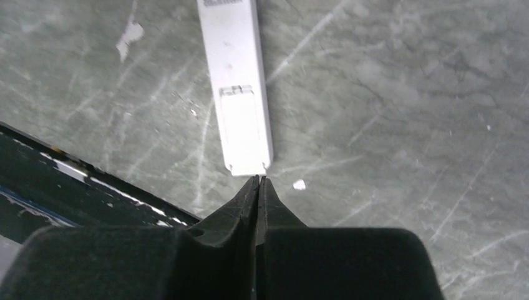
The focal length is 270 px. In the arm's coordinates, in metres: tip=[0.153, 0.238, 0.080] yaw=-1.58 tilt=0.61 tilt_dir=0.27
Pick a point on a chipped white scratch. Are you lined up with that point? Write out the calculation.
Chipped white scratch: at (133, 34)
Going straight down, the gripper lands at: (277, 150)
Offset right in the picture ~ -0.113 m
Offset up in the picture ~ 0.086 m
Picture right, in the arm's axes = (cos(yaw), sin(yaw)) = (cos(-1.58), sin(-1.58)) = (-0.009, -1.000)
Picture up, in the arm's axes = (-sin(yaw), cos(yaw)) = (1.000, -0.009)
Move = offset right * picture right + offset up * picture up = -0.113 * (-0.009, -1.000) + 0.086 * (1.000, -0.009) = (0.087, 0.112) m
Target = tip + move = (0.153, 0.238) + (0.087, 0.112) = (0.240, 0.350) m
Distance to move = sqrt(0.087**2 + 0.112**2) = 0.142 m
Lined up (within 0.02 m)? 0.142 >= 0.02, so no
